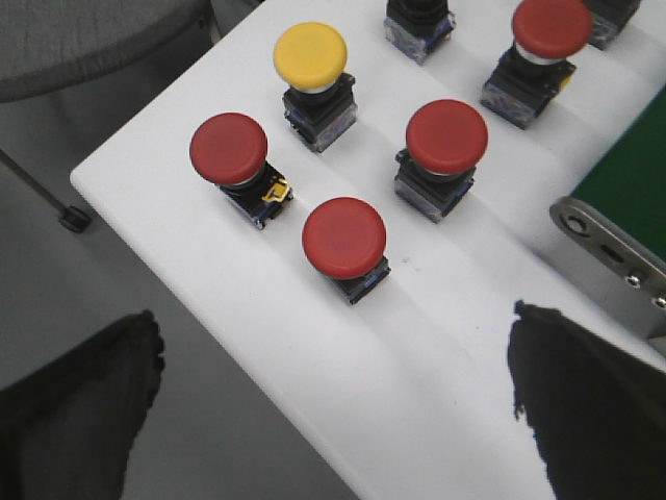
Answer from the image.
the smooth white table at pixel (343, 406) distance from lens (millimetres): 275
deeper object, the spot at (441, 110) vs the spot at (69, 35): spot at (69, 35)
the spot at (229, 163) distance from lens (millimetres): 243
